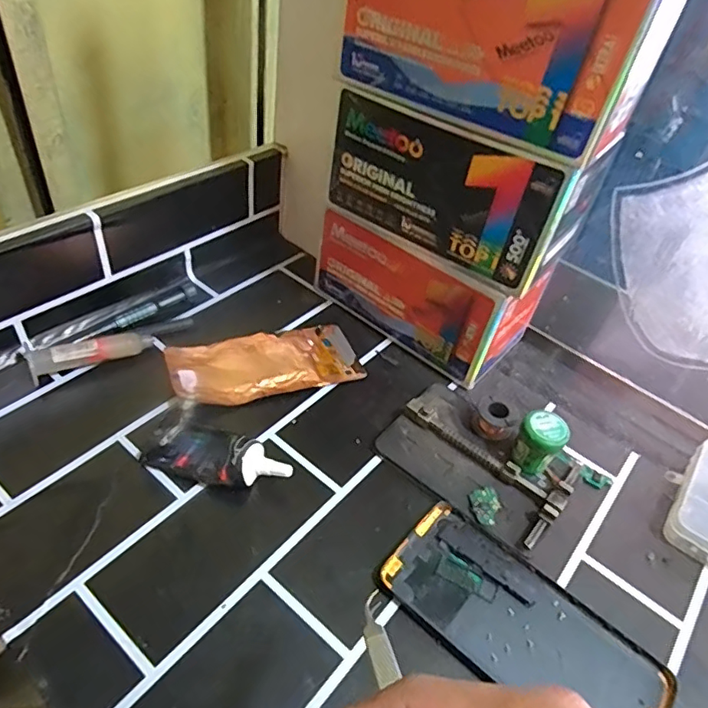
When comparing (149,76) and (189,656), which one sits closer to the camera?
(189,656)

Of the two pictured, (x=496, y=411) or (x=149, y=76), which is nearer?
(x=496, y=411)

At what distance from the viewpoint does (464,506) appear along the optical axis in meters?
0.366

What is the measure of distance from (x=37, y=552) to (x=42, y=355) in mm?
145

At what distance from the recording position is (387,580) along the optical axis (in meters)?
0.326

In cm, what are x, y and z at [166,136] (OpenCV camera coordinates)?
(-30.0, -34.7, 87.9)

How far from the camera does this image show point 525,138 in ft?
1.064

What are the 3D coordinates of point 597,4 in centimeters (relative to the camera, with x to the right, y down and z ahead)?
(11.8, -16.9, 27.3)

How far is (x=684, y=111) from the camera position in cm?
36.2

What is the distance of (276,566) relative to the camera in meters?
0.325

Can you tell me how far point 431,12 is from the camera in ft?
1.045

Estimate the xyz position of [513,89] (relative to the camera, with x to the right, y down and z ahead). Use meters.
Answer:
(0.089, -0.148, 0.313)

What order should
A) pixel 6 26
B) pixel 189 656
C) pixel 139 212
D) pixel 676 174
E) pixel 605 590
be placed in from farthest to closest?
pixel 6 26
pixel 139 212
pixel 676 174
pixel 605 590
pixel 189 656

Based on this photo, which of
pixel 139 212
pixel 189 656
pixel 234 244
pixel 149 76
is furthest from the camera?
pixel 149 76

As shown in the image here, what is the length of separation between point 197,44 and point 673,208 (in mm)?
756

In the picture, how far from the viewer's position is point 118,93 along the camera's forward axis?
793 millimetres

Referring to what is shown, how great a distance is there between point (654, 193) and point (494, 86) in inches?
6.12

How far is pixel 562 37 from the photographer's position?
0.288 metres

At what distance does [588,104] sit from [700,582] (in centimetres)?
30.4

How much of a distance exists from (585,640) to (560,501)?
8.4 cm

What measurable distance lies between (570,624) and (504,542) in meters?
0.057

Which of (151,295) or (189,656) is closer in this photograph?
(189,656)

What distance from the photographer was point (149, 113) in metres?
0.844
